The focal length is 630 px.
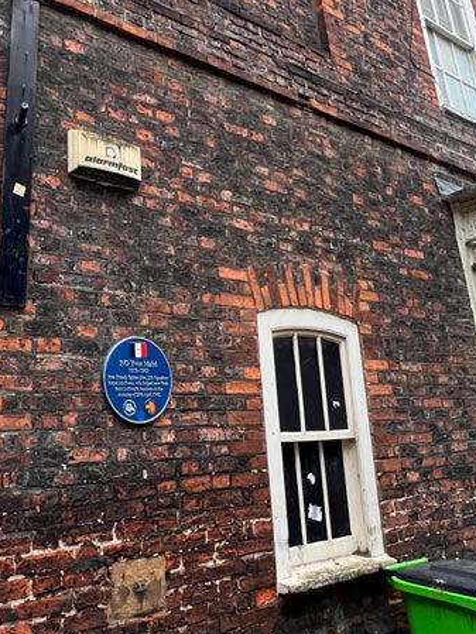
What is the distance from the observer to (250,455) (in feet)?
12.7

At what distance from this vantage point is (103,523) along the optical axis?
3.10 metres

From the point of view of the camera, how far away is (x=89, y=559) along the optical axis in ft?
9.90

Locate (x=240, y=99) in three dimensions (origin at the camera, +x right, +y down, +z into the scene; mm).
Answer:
(2, -1528, 4374)

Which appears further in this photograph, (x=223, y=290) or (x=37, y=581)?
(x=223, y=290)

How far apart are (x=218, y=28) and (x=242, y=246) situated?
1.59 metres

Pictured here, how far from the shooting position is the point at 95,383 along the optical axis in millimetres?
3157

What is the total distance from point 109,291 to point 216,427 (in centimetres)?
101

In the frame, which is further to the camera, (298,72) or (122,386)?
(298,72)

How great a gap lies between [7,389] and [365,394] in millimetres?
2660

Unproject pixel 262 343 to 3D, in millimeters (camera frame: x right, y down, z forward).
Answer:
(114, 146, 4089)

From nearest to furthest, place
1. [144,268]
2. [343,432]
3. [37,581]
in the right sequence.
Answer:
[37,581] → [144,268] → [343,432]

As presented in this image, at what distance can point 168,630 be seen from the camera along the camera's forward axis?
3287mm

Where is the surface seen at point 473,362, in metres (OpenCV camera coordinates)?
(1.90, 0.33, 5.91)

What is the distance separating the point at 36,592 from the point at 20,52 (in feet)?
8.62

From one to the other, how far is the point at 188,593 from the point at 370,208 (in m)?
3.24

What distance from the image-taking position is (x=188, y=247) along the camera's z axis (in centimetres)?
375

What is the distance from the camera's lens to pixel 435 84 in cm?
674

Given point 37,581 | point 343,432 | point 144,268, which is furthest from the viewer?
point 343,432

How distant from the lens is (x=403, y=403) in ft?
16.5

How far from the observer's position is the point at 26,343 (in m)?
2.92

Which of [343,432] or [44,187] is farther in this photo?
[343,432]

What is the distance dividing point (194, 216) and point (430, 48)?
4478 millimetres
